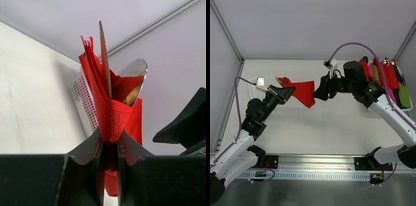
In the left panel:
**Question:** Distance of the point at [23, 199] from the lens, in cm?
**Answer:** Its depth is about 2.9 centimetres.

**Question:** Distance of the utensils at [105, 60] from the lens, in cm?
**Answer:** Its depth is about 9.8 centimetres.

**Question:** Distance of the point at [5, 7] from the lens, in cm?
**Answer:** Its depth is about 53.9 centimetres.

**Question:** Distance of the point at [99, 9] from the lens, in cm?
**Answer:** Its depth is about 66.6 centimetres.

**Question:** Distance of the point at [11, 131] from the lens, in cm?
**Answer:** Its depth is about 40.7 centimetres.

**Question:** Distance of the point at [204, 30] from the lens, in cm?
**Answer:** Its depth is about 77.7 centimetres.

